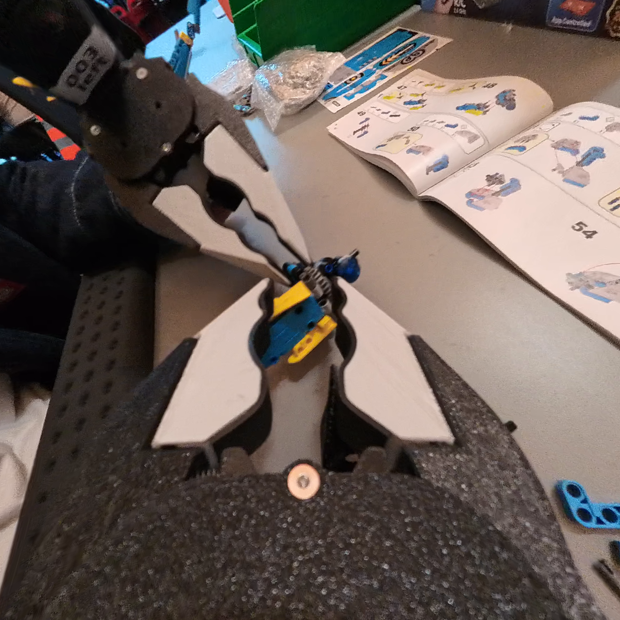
depth from camera for point [0, 7]
1: 36 cm
2: 71 cm
3: 18 cm
4: 9 cm
=> 4
Calculate the distance from point [501, 390] to point [115, 30].
1: 45 cm
2: 18 cm
3: 28 cm
=> 1
Less than 58 cm from the camera: is that where point [115, 30] is?
1: No
2: Yes
=> 2
Which one is farther, camera-wise: point [501, 390] or point [314, 84]?
1: point [501, 390]
2: point [314, 84]
=> 2
